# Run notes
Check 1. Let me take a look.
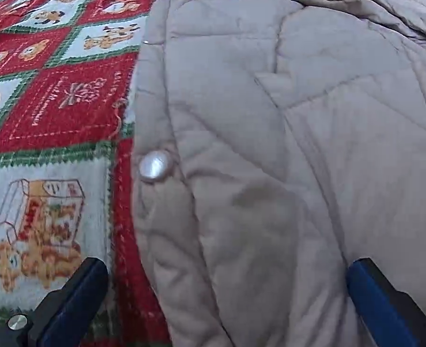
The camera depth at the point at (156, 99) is 14.3 cm.
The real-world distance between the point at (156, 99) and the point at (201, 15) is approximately 9.7 cm.
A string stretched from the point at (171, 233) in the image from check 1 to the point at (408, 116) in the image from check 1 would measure 14.7 cm.
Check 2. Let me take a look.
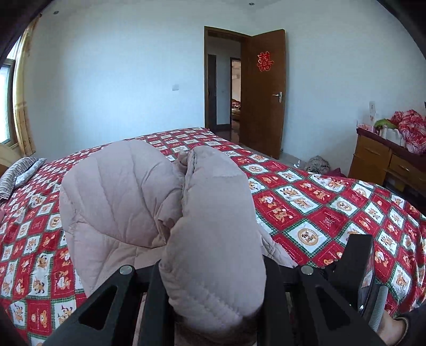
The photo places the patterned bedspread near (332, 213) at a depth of 37.4 cm.
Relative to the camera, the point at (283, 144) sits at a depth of 225.4 cm.
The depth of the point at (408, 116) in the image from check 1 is 14.1 cm.
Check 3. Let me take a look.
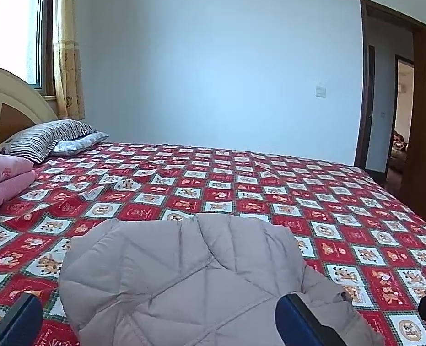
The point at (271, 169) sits 127.3 cm from the camera.
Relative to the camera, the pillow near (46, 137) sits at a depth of 117.1 cm.
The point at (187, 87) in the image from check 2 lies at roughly 199.2 cm from the camera.
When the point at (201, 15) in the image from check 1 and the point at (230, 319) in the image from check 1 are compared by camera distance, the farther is the point at (201, 15) in the image from check 1.
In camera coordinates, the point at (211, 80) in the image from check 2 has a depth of 349.2 cm.
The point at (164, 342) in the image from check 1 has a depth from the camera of 9.1 cm.
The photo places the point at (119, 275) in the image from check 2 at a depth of 6.4 cm.
